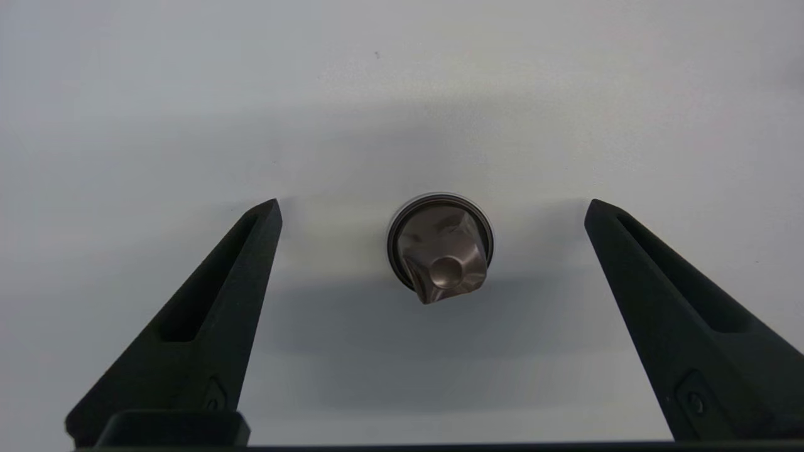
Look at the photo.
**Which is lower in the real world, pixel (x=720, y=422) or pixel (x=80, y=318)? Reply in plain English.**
It's pixel (x=80, y=318).

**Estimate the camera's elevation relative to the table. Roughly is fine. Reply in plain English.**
The camera is at 13cm.

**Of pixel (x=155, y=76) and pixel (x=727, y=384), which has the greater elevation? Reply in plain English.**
Pixel (x=727, y=384) is higher.

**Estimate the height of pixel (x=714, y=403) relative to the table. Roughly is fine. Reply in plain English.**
It's 7cm up.

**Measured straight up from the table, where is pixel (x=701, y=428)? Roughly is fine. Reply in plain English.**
It's 7cm up.

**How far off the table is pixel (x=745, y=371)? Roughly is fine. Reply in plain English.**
It's 7cm up.

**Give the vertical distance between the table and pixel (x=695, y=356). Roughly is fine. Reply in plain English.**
It's 6cm up.

